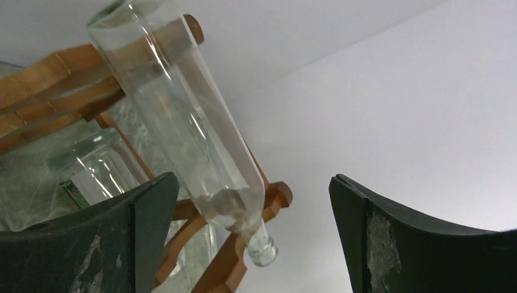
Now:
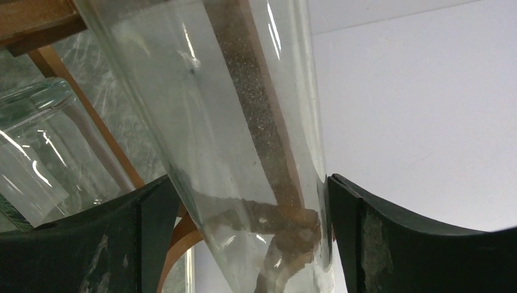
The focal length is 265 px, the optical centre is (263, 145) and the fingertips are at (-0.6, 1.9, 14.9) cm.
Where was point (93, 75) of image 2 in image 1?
[132, 129]
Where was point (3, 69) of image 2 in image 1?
[81, 130]
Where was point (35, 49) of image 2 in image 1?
[98, 114]
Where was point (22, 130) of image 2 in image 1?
[89, 160]
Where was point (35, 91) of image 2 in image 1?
[95, 136]
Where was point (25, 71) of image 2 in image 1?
[93, 129]
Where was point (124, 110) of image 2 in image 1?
[154, 150]
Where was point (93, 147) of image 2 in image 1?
[132, 171]
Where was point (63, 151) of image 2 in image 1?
[114, 173]
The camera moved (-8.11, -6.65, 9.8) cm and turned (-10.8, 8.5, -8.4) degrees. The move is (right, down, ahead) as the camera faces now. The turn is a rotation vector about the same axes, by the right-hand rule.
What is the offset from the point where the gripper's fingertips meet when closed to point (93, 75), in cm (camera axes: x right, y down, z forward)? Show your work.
Match in image 1: (132, 129)
Lens distortion: small
Corrected for the turn = (132, 129) rotated by (10.8, -8.5, 8.4) degrees = (81, 49)
Shift in y = 49 − 75 = -26 px
Pixels from centre = 49 − 145 = -96 px
Depth = (focal length × move down − pixels from centre × move ahead) / shift = (265 × (-6.65) − (-96) × 9.8) / (-26) = (-1762.25 − (-940.8)) / (-26) = -821.45 / (-26) = 31.6 cm
Right of the camera ≈ -20.5 cm
Down from the camera ≈ -8.3 cm
From the fingertips = (right, down, depth) − fingertips = (-20.5, -8.3, 31.6) − (-0.6, 1.9, 14.9) = (-19.9, -10.2, 16.7) cm
Between the fingers? no
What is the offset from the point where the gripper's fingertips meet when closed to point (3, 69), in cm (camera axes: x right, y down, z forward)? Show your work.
Match in image 1: (81, 130)
Lens distortion: small
Corrected for the turn = (81, 130) rotated by (10.8, -8.5, 8.4) degrees = (15, 39)
Shift in y = 39 − 69 = -30 px
Pixels from centre = 39 − 145 = -106 px
Depth = (focal length × move down − pixels from centre × move ahead) / shift = (265 × (-6.65) − (-106) × 9.8) / (-30) = (-1762.25 − (-1038.8)) / (-30) = -723.45 / (-30) = 24.1 cm
Right of the camera ≈ -23.8 cm
Down from the camera ≈ -6.9 cm
From the fingertips = (right, down, depth) − fingertips = (-23.8, -6.9, 24.1) − (-0.6, 1.9, 14.9) = (-23.2, -8.8, 9.2) cm
Between the fingers? no
